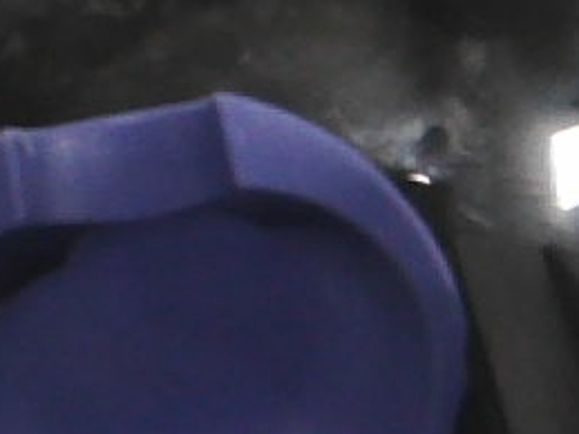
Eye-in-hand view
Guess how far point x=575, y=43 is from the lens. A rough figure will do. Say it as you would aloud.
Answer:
eight inches
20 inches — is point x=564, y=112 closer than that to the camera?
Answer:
yep
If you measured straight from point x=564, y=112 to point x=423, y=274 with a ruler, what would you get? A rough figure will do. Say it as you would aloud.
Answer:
five inches
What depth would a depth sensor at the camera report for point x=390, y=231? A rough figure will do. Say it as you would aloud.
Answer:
four inches
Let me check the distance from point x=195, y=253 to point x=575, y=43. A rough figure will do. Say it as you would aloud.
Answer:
five inches
